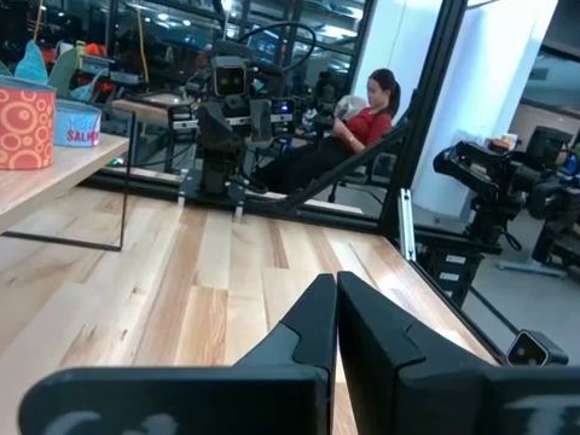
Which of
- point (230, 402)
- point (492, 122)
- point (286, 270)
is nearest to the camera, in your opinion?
point (230, 402)

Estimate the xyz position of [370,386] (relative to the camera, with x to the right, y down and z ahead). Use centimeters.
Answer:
(1.5, 3.2, 7.2)

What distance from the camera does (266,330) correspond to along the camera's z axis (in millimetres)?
414

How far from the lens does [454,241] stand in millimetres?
810

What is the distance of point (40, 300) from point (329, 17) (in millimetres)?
3511

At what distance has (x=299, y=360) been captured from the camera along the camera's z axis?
60mm

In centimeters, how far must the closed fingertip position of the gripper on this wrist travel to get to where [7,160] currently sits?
27.3

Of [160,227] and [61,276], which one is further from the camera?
[160,227]

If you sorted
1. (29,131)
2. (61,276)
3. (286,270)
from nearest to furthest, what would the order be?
1. (29,131)
2. (61,276)
3. (286,270)

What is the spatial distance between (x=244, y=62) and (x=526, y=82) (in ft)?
12.551

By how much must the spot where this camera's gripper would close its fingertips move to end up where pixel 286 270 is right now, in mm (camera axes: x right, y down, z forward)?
(-16, 55, 450)

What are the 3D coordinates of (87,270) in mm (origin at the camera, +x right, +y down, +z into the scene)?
(-231, 60, 450)

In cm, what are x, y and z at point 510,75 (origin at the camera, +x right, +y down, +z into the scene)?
(187.3, -120.5, 326.7)

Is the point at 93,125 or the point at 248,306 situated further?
the point at 248,306

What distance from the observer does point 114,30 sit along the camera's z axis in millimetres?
2947

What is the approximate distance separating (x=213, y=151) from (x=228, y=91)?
0.177m

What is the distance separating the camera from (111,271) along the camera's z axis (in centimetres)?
45.8

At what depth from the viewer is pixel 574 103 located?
139.58 inches

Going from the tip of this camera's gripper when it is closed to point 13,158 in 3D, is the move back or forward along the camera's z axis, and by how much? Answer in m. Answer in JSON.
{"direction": "forward", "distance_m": 0.167}

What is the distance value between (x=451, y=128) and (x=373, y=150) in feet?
10.583

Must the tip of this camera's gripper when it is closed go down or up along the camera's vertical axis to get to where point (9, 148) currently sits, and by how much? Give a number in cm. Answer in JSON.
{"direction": "up", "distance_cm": 6.8}

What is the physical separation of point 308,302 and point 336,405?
11.45 inches

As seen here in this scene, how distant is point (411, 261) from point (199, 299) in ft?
1.325

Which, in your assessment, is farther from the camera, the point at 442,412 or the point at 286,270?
the point at 286,270

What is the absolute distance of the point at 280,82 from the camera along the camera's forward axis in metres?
0.588

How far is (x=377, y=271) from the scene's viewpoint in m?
0.623

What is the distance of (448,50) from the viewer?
73.1cm
